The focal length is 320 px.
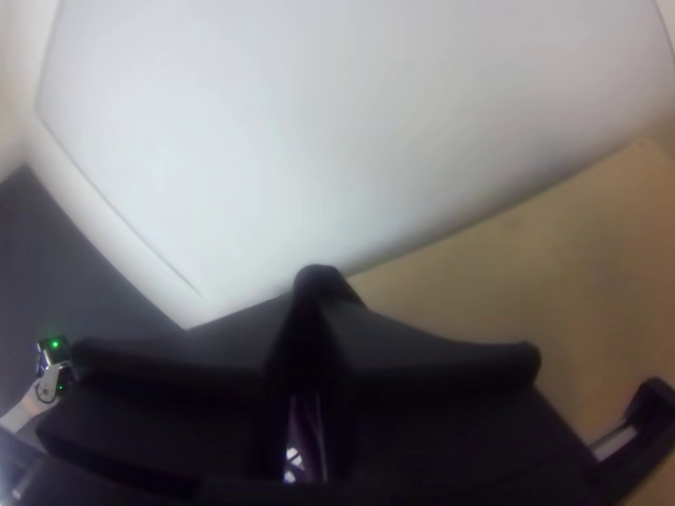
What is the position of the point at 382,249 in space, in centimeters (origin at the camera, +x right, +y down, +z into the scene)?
(12.5, -0.8, 90.2)

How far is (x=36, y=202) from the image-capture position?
123.3 cm

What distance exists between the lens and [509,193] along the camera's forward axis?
2.218ft

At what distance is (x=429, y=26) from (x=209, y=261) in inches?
42.56

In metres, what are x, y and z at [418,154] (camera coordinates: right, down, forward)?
(0.182, -0.214, 0.673)

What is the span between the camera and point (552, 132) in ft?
1.78

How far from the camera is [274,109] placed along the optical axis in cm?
67.4

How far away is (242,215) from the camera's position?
3.120ft

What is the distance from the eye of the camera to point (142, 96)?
0.72 m

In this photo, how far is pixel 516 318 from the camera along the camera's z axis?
1.216 ft

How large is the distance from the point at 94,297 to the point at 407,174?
178.1cm

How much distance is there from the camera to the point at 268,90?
642mm

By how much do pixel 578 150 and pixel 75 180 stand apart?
1865mm

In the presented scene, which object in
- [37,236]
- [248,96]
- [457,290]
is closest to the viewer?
[457,290]

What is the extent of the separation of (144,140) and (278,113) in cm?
49.5

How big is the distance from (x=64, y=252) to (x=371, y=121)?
1.81 metres

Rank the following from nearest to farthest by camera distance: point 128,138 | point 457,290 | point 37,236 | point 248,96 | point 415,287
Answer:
point 457,290 → point 415,287 → point 248,96 → point 128,138 → point 37,236

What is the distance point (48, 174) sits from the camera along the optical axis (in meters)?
1.17

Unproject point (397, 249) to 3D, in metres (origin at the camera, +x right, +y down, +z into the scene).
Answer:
(0.166, -0.007, 0.890)

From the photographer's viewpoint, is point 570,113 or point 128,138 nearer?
point 570,113

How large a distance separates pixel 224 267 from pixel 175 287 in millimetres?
458

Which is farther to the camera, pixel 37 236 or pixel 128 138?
pixel 37 236

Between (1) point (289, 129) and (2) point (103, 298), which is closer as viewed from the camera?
(1) point (289, 129)
